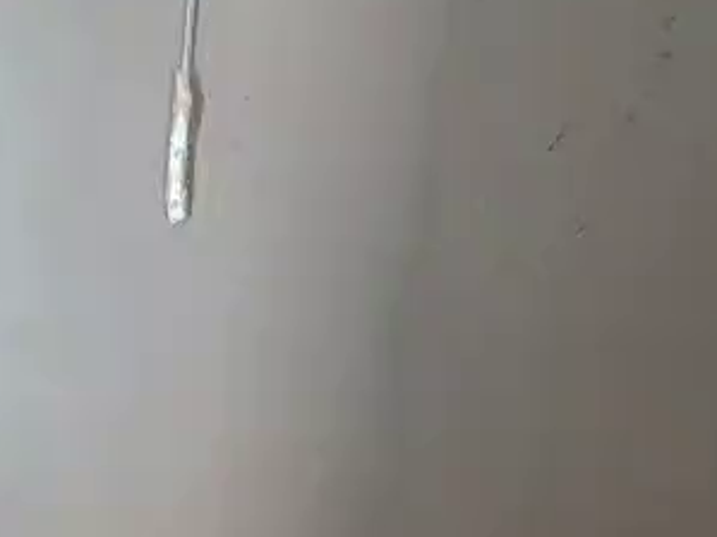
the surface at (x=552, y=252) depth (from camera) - 59.2 cm
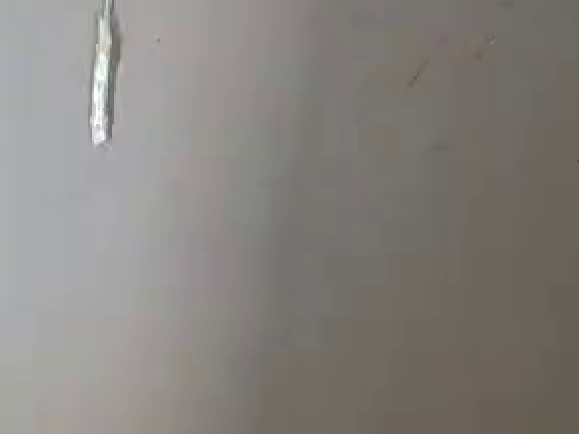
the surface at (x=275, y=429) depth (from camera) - 63.7 cm
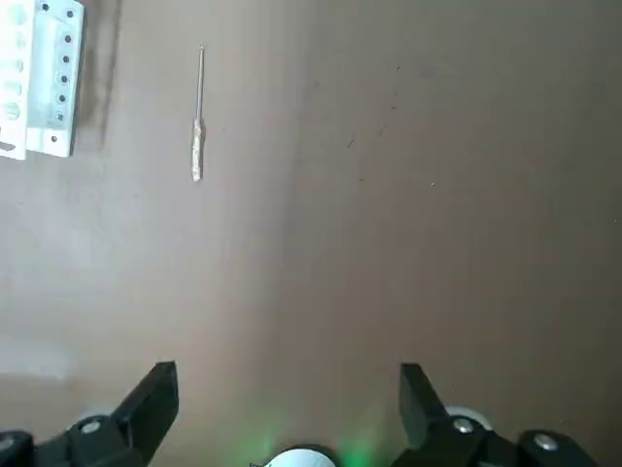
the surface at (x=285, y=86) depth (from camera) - 55.9 cm
